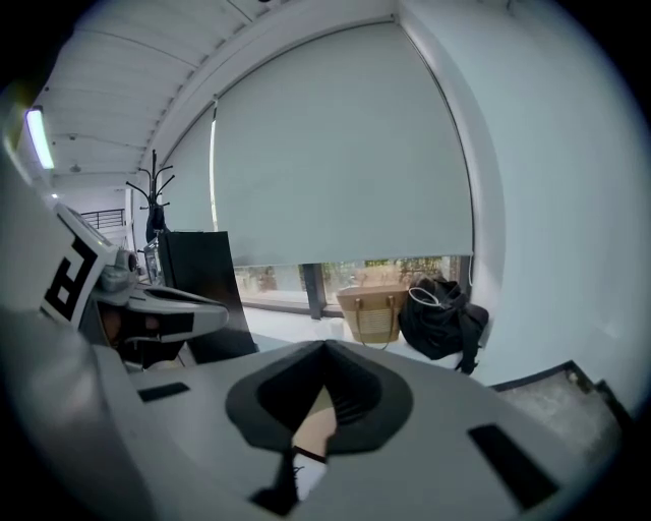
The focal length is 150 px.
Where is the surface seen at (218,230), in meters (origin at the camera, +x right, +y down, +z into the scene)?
(-0.890, -0.251, 1.095)

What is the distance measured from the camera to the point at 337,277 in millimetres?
1091

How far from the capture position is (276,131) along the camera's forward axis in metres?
0.782

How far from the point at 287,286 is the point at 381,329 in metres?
1.031

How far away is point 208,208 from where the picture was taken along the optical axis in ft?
3.746

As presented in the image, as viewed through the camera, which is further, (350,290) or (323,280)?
(323,280)

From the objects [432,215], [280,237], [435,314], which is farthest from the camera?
[280,237]

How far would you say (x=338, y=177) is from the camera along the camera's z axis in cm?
71.5

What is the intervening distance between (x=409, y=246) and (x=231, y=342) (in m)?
1.106

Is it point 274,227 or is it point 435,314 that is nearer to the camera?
point 435,314

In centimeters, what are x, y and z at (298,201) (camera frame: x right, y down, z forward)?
(-15.7, -32.6, 81.1)

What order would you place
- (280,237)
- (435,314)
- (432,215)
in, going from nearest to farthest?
(435,314) → (432,215) → (280,237)

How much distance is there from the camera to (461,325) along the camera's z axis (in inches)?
17.45

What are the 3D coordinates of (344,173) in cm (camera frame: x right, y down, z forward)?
(8.6, -43.5, 70.2)

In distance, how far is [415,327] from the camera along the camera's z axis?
0.497m

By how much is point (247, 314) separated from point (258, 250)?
1.841 feet

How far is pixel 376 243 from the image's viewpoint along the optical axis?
2.328 feet

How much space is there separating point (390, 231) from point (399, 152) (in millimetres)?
386

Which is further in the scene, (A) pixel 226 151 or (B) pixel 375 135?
(A) pixel 226 151

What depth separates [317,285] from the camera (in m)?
0.951

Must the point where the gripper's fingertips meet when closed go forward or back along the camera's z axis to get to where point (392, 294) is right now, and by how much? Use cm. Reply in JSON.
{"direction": "forward", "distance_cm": 51.9}

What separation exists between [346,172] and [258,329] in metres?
1.068

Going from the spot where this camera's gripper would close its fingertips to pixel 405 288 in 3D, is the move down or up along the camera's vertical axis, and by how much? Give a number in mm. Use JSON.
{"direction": "down", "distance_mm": 68}

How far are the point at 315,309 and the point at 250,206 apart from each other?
2.652ft

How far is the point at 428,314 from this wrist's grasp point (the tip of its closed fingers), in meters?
0.564

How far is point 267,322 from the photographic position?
1002 millimetres

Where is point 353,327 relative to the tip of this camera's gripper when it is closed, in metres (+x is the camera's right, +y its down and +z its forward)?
(0.135, 0.266, 0.597)
